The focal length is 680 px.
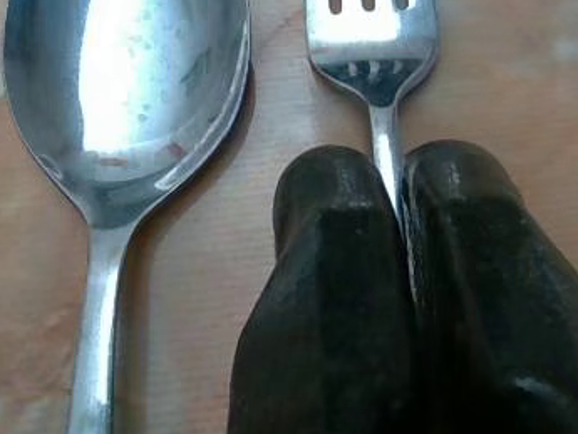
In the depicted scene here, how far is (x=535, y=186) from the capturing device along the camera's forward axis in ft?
0.359

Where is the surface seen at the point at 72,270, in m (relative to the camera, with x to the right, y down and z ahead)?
(-0.033, 0.008, 0.105)

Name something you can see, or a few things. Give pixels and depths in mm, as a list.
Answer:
- fork (372, 34): 118 mm

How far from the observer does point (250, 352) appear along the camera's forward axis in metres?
0.075

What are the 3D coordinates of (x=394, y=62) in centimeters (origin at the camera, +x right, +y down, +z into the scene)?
(1.8, -2.6, 11.5)

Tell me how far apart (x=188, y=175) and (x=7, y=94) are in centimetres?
3.4

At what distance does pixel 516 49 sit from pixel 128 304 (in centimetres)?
8.0

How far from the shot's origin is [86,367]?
3.76 inches

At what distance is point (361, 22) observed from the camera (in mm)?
119

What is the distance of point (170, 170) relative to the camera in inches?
4.17

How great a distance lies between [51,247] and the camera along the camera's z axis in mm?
106

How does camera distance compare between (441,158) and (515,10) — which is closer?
(441,158)

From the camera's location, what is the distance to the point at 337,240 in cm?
8.1

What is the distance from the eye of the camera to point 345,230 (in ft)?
0.271

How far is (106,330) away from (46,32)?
50 mm

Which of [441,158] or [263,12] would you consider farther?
[263,12]
